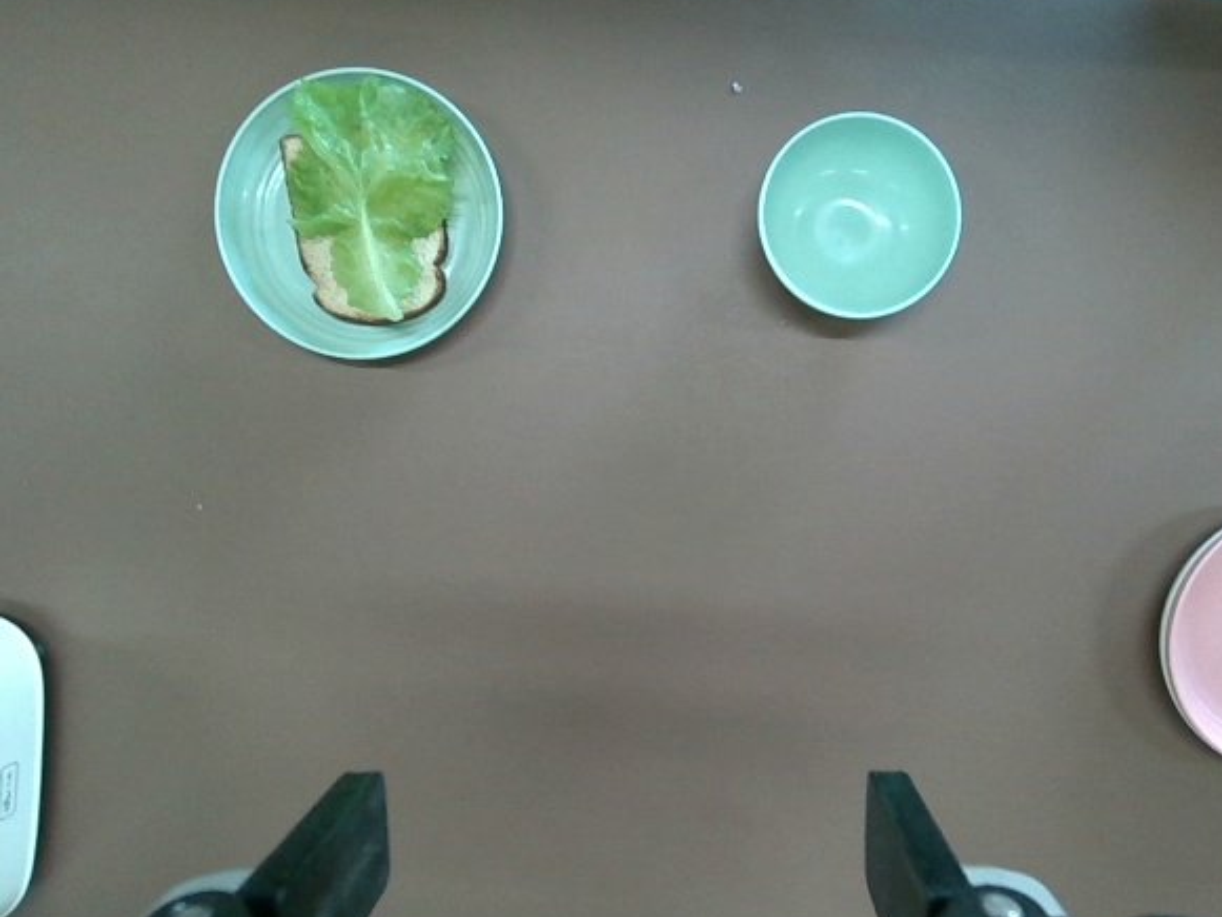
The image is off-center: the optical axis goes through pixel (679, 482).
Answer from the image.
> Give me the signed offset of the light blue cup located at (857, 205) from the camera along each of the axes x right, y down, z forward, in millimeters.
[124, -194, 569]
